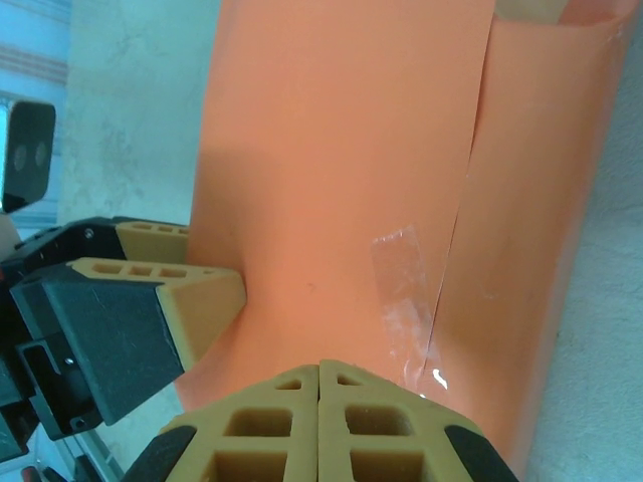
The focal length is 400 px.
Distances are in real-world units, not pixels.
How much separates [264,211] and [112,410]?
93 mm

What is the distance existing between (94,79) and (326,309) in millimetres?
493

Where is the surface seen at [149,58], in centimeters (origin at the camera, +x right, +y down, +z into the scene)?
(-16.5, -17.5, 38.2)

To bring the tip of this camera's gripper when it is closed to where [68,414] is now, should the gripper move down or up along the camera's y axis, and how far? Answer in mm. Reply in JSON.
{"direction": "down", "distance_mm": 32}

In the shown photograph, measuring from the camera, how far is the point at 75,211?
20.97 inches

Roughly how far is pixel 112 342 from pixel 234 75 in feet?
0.380

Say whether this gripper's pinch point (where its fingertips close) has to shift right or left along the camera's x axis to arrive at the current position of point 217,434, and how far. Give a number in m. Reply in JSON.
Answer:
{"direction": "left", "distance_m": 0.017}

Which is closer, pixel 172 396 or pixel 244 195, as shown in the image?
pixel 244 195

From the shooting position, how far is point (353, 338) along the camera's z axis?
0.141 meters

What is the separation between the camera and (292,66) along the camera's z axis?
0.149m

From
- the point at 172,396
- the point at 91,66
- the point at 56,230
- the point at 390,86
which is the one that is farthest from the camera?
the point at 91,66

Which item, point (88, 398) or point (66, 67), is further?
point (66, 67)

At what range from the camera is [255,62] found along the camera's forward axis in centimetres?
16.0

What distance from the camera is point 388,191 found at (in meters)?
0.131

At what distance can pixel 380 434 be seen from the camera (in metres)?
0.074

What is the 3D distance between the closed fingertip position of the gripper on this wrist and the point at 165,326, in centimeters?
7.3

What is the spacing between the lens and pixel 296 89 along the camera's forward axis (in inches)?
5.82

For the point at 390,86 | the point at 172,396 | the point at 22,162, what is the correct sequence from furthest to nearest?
the point at 172,396 → the point at 22,162 → the point at 390,86

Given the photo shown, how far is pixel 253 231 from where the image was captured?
0.164 metres

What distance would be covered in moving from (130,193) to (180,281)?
31.0 cm

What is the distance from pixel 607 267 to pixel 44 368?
20.3 cm

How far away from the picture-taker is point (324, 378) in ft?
0.270

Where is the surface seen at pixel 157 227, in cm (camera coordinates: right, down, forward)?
(-8.8, -0.6, 21.4)

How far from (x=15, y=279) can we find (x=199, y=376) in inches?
3.40

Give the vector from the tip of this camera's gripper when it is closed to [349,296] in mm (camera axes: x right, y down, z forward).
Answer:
(10, -13, 46)

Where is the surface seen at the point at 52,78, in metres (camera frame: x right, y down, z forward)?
(-0.388, -0.233, 0.571)

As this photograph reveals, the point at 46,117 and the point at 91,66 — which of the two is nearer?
the point at 46,117
